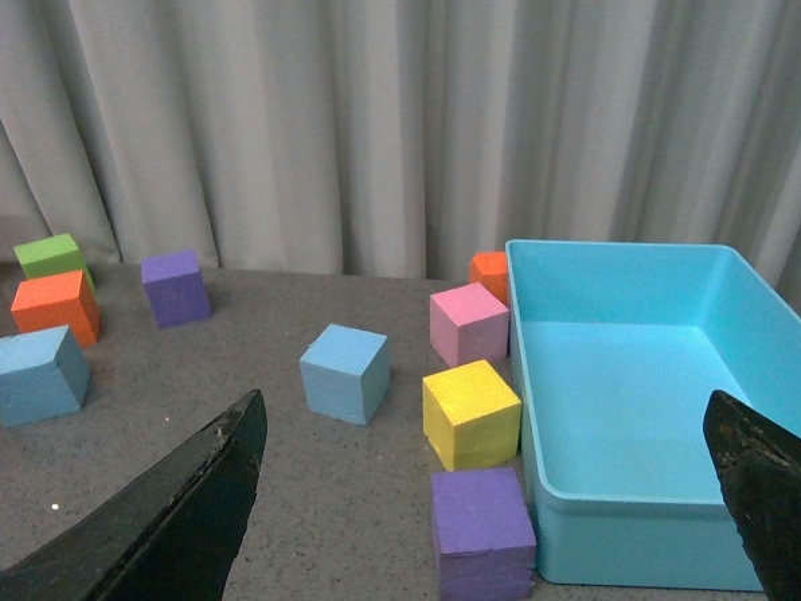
Prompt: Which way must you shift to be aligned with the purple cube: left or right?
Response: Easy: right.

Prompt: How far in front of the tool tip does the purple cube sit along the tool axis, ignoring sideways offset? A rough figure will do.
Response: 0.13 m or so.

